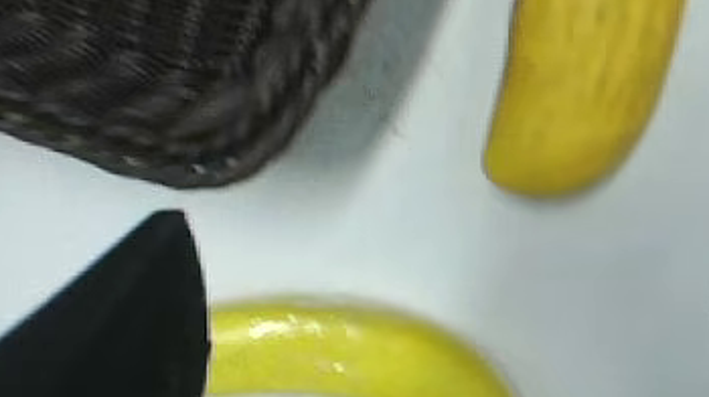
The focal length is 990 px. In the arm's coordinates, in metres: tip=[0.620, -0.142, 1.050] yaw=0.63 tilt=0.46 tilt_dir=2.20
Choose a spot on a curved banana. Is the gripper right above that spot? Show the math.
Curved banana: pixel (396, 379)
Going straight down, the gripper lands at: (456, 168)
Gap right in the image ≈ -0.021 m
Gap up in the image ≈ -0.070 m
Image right, in the arm's axes = (cos(yaw), sin(yaw)) = (cos(0.63), sin(0.63)) = (0.808, 0.589)
Image up, in the arm's axes = (-sin(yaw), cos(yaw)) = (-0.589, 0.808)
Move = gap right · image right + gap up · image up = -0.021 · (0.808, 0.589) + (-0.070) · (-0.589, 0.808) = (0.024, -0.069) m
Target = tip + move = (0.620, -0.142) + (0.024, -0.069) = (0.644, -0.211) m
Distance to move = √(0.024² + (-0.069)²) = 0.073 m
Lined up (within 0.02 m)? 0.073 ≥ 0.02, so no
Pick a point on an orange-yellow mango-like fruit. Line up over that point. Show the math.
Orange-yellow mango-like fruit: pixel (588, 47)
Going straight down, the gripper lands at: (456, 168)
Gap right in the image ≈ 0.043 m
Gap up in the image ≈ 0.043 m
Image right, in the arm's axes = (cos(yaw), sin(yaw)) = (cos(0.63), sin(0.63)) = (0.808, 0.589)
Image up, in the arm's axes = (-sin(yaw), cos(yaw)) = (-0.589, 0.808)
Move = gap right · image right + gap up · image up = 0.043 · (0.808, 0.589) + 0.043 · (-0.589, 0.808) = (0.009, 0.060) m
Target = tip + move = (0.620, -0.142) + (0.009, 0.060) = (0.629, -0.082) m
Distance to move = √(0.009² + 0.060²) = 0.061 m
Lined up before the move (within 0.02 m)? 0.061 ≥ 0.02, so no
